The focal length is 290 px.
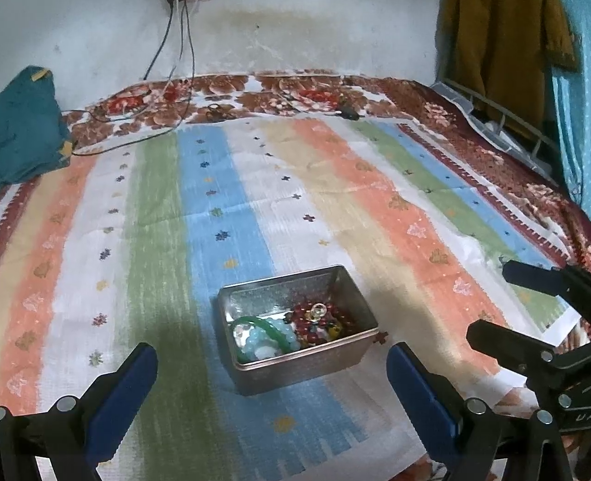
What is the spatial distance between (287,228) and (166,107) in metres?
0.69

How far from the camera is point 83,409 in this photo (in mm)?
54

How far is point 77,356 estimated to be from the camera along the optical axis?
0.784 feet

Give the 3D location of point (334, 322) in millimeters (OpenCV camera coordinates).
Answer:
(47, 96, 324)

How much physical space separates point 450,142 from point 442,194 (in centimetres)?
46.2

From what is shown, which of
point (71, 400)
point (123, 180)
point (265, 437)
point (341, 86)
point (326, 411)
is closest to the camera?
point (71, 400)

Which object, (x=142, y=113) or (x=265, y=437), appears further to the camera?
(x=142, y=113)

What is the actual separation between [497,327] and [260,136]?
68.9 cm

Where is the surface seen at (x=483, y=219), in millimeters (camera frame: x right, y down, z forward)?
(435, -59, 554)

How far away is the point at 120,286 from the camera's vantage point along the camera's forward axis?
1.063 ft

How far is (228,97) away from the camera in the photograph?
34.01 inches

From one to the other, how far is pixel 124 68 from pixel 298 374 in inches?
43.53

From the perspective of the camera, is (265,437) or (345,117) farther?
(345,117)

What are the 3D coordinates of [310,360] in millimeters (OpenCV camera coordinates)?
(15, 108, 241)

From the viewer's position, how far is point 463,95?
1054mm

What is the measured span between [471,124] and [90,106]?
60.54 inches

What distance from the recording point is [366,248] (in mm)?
430

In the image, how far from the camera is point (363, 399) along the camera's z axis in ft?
0.80

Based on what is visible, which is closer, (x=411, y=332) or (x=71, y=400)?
(x=71, y=400)

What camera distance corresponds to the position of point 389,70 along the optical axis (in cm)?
110.7

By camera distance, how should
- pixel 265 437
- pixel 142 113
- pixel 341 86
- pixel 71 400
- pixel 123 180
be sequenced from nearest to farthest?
1. pixel 71 400
2. pixel 265 437
3. pixel 123 180
4. pixel 142 113
5. pixel 341 86

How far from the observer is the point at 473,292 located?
0.39 metres

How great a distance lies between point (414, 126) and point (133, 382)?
111.9 cm
